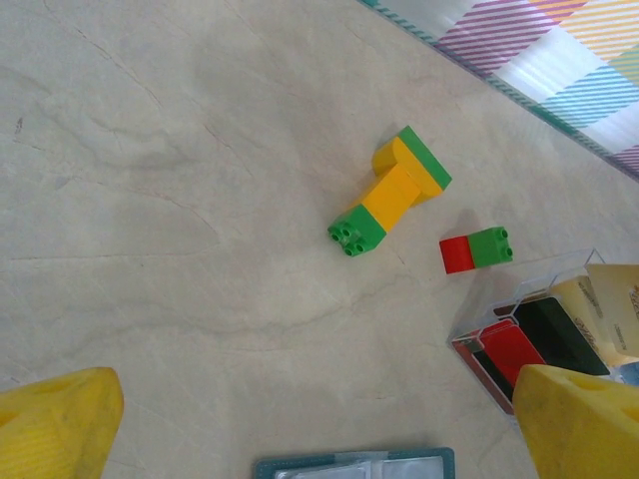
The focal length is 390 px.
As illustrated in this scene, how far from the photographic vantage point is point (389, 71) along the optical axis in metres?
0.40

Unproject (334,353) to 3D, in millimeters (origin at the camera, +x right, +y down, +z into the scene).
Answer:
(16, 85, 295)

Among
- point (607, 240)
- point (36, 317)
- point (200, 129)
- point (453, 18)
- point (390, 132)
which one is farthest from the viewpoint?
point (607, 240)

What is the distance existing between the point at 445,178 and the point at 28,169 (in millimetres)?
312

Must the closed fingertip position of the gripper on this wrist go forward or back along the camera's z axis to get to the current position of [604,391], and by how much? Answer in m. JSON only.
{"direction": "back", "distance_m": 0.018}

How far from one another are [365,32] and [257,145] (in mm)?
189

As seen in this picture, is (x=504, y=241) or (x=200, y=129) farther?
(x=504, y=241)

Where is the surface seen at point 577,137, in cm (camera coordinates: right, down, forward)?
(37.4, -14.7, 55.0)

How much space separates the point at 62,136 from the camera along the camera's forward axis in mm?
246

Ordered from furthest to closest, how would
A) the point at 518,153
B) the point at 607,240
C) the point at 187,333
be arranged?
the point at 607,240 → the point at 518,153 → the point at 187,333

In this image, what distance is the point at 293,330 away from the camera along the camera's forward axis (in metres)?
0.28

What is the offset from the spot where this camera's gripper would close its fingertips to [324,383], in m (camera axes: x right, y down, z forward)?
(0.007, 0.069, 0.193)

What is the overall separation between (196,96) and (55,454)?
270 mm

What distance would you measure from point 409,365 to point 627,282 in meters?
0.17

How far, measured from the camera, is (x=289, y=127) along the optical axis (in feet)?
1.06

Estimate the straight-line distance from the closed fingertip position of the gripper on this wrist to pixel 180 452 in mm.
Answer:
187

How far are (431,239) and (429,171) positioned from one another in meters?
0.07

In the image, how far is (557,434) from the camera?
78 mm

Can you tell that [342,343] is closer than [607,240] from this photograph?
Yes

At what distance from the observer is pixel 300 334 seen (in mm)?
286

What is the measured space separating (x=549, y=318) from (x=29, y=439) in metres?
0.35

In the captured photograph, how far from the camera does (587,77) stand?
0.47m

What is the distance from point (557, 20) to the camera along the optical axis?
1.352 ft

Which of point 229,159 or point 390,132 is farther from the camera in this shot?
point 390,132

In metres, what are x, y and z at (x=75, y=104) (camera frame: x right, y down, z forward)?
(-0.156, -0.089, 0.253)

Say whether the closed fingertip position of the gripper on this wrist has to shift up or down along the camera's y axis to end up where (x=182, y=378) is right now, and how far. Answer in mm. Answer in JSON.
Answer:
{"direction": "down", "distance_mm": 51}

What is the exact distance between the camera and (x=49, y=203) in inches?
9.20
